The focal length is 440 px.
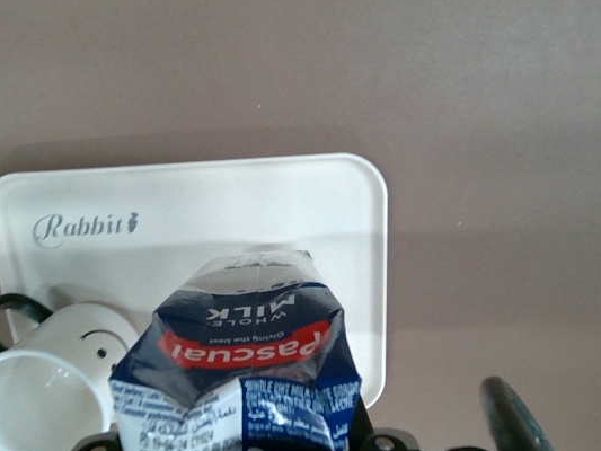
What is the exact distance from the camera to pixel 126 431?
0.100m

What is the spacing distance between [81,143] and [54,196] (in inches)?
1.86

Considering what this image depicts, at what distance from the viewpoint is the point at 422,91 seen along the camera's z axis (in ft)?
1.035

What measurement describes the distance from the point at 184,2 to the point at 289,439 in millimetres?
292

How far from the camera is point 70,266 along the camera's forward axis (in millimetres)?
341

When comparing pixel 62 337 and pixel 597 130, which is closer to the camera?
pixel 62 337

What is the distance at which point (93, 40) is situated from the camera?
0.303 m

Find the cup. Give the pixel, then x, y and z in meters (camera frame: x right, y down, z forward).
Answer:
(47, 381), at (-0.204, 0.126, 0.337)

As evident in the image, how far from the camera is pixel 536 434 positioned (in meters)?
0.109

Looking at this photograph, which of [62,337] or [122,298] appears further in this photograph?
[122,298]

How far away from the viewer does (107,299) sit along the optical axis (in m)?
0.348

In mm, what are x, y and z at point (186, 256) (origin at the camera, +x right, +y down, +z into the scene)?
(-90, 25, 340)

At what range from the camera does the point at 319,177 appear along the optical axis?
1.066ft

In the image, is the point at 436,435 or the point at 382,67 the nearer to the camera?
the point at 382,67

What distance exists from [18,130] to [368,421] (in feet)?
1.068

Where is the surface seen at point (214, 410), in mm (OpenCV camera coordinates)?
(-20, 44, 100)

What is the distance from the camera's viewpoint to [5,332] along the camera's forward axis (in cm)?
35.3

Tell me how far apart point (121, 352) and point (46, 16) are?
0.245 meters

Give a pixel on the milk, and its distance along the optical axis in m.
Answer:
(238, 367), 0.112 m
